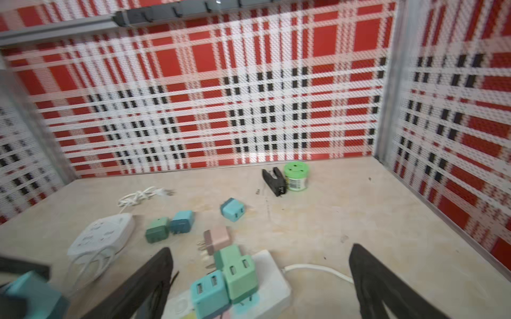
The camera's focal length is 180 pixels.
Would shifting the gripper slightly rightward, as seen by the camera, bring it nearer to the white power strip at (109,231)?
No.
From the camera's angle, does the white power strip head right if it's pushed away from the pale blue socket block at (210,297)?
No.
